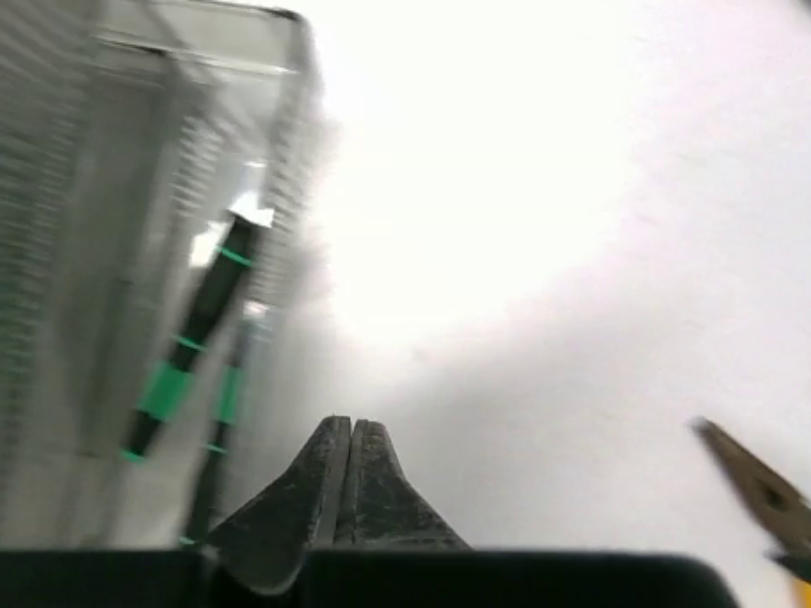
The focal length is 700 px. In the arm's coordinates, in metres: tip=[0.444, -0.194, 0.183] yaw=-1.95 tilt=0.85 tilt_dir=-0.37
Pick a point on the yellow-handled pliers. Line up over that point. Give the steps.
Yellow-handled pliers: pixel (810, 534)
Where the gripper would land: (376, 383)
Gap right in the picture ~ 0.192 m
Gap up in the picture ~ -0.067 m
Picture right, in the arm's axes = (cos(yaw), sin(yaw)) = (cos(-1.95), sin(-1.95)) = (-0.370, -0.929)
Picture up, in the arm's axes = (-sin(yaw), cos(yaw)) = (0.929, -0.370)
Move = gap right * picture right + gap up * picture up = 0.192 * (-0.370, -0.929) + (-0.067) * (0.929, -0.370) = (-0.133, -0.154) m
New position = tip + move = (0.444, -0.194) + (-0.133, -0.154) = (0.311, -0.348) m
Length of the move = sqrt((-0.133)**2 + (-0.154)**2) = 0.203 m
Already lined up (within 0.02 m)? 0.203 >= 0.02, so no
